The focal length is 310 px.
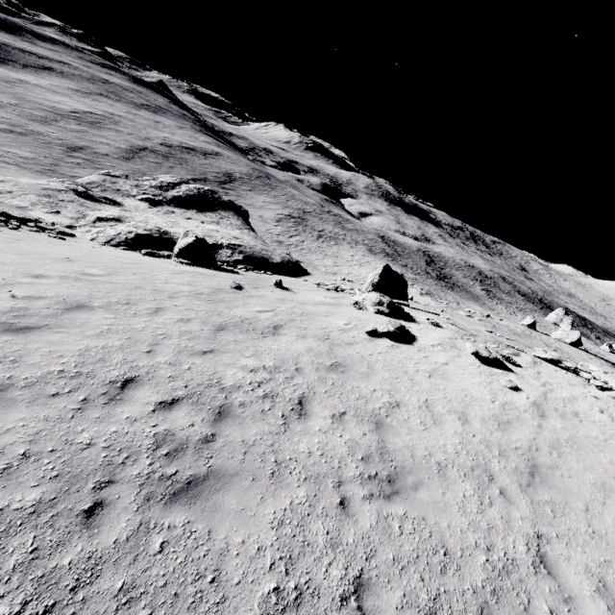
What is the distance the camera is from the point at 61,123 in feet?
191

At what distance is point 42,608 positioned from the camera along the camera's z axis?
3457mm

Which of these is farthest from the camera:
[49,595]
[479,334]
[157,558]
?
[479,334]

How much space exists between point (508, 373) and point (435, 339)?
310cm

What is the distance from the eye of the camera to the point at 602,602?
5.63m

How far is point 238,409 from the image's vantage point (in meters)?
7.14

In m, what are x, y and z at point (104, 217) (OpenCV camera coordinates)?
(-15.71, -6.94, 23.77)

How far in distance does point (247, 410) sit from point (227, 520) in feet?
8.16

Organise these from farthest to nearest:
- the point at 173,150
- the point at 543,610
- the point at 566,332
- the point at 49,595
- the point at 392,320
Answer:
the point at 173,150 → the point at 566,332 → the point at 392,320 → the point at 543,610 → the point at 49,595

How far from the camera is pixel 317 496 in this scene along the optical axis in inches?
230

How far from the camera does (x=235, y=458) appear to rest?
5.98m

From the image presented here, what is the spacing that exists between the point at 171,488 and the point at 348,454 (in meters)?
3.73

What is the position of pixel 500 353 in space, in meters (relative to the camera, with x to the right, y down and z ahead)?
(9.53, 2.26, 15.21)

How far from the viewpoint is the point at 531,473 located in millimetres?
7957

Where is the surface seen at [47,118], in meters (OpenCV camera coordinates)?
(-48.45, -35.19, 57.31)

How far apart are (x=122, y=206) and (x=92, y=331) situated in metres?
28.5

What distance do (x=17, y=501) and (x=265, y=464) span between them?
3.69 m

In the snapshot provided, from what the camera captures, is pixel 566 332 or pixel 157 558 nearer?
pixel 157 558

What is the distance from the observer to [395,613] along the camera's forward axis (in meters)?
4.57

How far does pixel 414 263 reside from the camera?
77125mm

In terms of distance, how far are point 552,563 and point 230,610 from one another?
6263mm

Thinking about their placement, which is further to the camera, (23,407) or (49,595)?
(23,407)

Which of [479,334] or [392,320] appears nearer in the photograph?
[392,320]
